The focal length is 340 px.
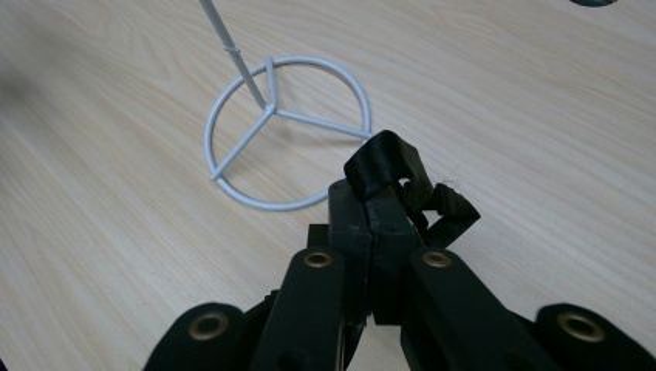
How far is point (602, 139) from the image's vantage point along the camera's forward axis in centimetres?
23.1

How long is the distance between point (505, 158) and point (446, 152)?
0.040 meters

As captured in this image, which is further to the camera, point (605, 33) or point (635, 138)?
point (605, 33)

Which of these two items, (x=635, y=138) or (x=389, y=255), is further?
(x=635, y=138)

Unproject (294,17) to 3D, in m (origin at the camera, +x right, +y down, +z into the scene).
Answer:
(-0.030, -0.155, 0.310)

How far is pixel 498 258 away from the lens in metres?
0.215

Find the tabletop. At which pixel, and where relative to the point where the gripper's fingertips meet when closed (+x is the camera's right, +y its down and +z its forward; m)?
(116, 232), offset (-0.174, 0.031, 0.150)

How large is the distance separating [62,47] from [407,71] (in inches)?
13.81

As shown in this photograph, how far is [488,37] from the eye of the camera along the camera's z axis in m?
0.272

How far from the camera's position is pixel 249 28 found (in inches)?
12.36

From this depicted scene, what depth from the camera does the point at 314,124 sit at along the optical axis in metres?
0.252

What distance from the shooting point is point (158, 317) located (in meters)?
0.234

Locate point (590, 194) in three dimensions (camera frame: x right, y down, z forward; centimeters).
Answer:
(17.4, 0.6, 22.0)

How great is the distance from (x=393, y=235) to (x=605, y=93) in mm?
259

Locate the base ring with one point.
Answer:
(287, 132)

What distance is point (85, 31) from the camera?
34.8 centimetres

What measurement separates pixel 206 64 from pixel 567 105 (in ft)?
0.973

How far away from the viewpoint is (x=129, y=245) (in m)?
0.256

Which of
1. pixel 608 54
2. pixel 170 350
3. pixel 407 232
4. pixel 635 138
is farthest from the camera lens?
pixel 608 54

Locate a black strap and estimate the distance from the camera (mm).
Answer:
(387,166), 94 mm
